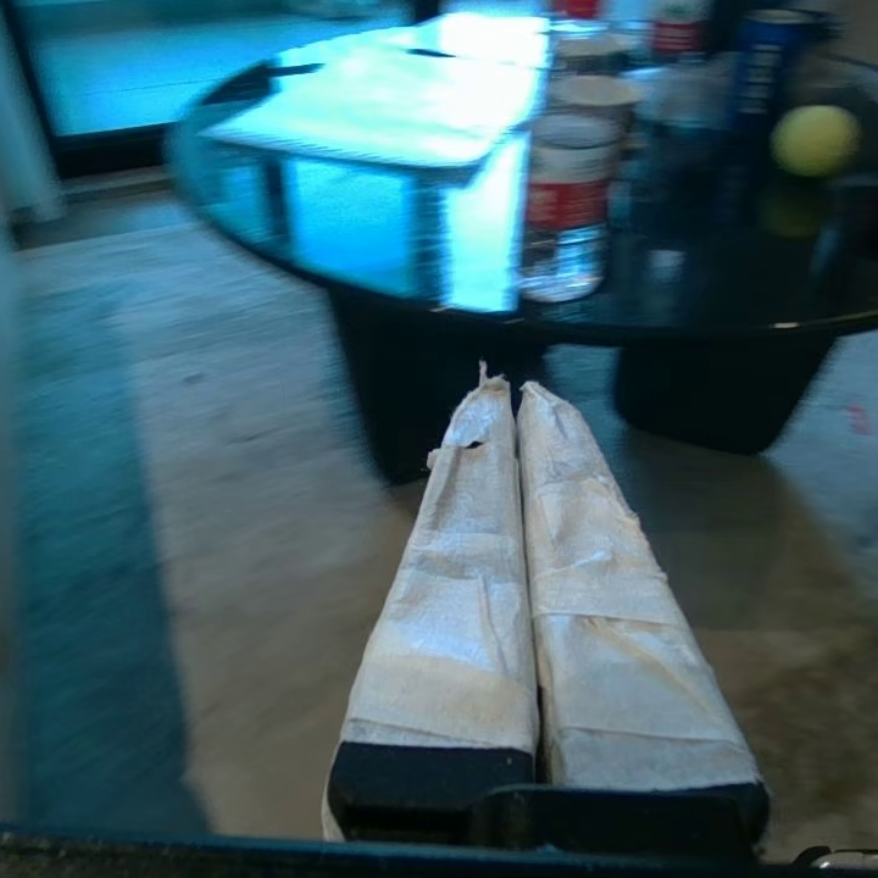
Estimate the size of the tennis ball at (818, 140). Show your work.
Physical size ≈ 8.5 cm
Opposite edges: (771, 140), (859, 140)
Size in the image = 859 - 771 = 88 px
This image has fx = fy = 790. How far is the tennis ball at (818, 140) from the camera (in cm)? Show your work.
Depth = focal length × physical size / size in the image = 790 × 8.5 / 88 = 76.3 cm
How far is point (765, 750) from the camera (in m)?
0.802
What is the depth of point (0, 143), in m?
1.526
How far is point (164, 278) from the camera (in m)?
1.520
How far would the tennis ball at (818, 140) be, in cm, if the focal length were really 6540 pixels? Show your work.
Depth = focal length × physical size / size in the image = 6540 × 8.5 / 88 = 631.7 cm
